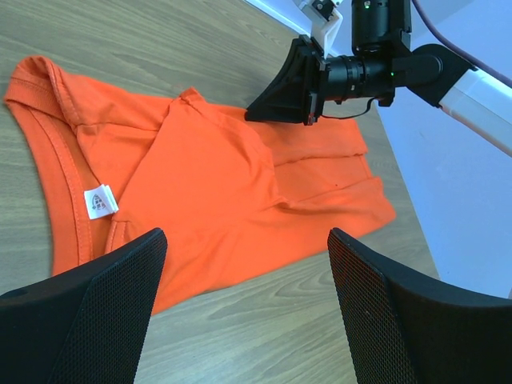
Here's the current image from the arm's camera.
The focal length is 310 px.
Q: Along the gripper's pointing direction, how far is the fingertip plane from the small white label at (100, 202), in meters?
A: 0.080 meters
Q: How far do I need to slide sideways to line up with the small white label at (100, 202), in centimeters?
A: 12.7 centimeters left
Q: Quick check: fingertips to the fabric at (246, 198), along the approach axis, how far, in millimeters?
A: 163 millimeters
